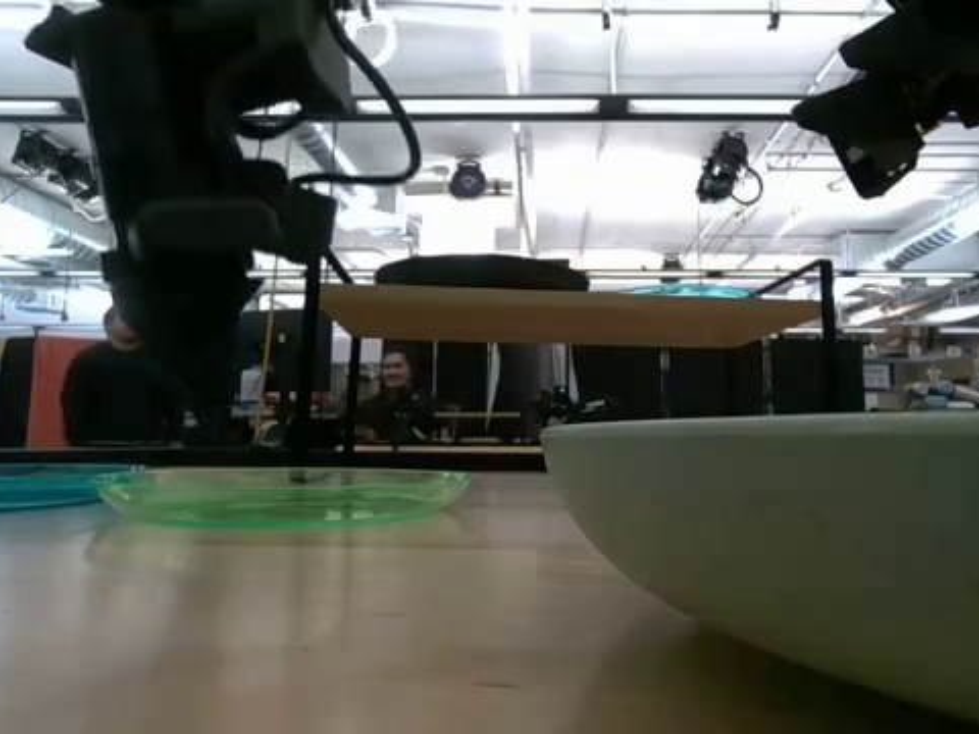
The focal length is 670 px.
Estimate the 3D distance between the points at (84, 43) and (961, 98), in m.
0.433
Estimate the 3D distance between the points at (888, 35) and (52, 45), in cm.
39.8
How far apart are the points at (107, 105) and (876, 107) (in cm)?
38.3
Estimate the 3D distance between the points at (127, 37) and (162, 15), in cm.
2.1
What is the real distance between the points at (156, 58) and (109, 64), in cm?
2.1
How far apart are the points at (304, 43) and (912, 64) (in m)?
0.273
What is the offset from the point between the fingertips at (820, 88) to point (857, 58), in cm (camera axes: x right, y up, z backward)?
0.6, 0.3, 2.4
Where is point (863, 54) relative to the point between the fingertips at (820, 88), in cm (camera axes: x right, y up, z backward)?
0.8, 0.5, 2.4
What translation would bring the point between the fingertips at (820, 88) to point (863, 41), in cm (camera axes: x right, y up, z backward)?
0.9, 1.1, 2.3
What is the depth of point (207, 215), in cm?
27.1
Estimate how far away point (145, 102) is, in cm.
31.9
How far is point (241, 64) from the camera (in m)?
0.316
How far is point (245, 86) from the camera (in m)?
0.325
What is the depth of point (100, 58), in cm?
31.7
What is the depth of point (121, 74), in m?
0.317
